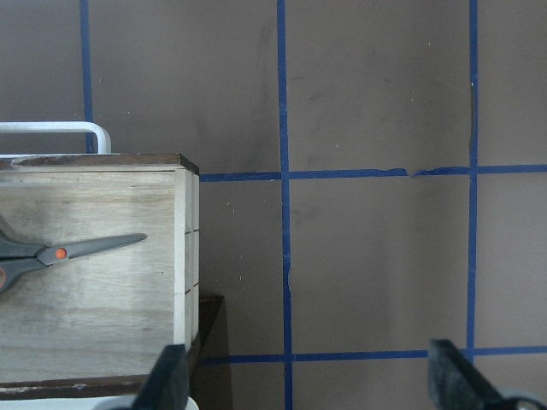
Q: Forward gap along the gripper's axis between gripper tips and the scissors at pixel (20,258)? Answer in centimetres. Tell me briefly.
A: 22.0 centimetres more.
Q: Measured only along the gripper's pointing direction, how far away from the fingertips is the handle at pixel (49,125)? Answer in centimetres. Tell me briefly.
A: Looks like 20.3 centimetres.
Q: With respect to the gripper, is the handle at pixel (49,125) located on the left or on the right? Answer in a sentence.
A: That's left.
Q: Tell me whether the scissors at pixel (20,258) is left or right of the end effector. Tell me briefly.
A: My answer: left.
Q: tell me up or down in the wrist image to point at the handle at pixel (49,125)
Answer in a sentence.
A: It has to go up to point at the handle at pixel (49,125).
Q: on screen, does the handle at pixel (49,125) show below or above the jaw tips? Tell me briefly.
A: The handle at pixel (49,125) appears above the jaw tips in the photo.
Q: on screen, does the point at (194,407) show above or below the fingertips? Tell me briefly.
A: In the picture, the point at (194,407) is below the fingertips.
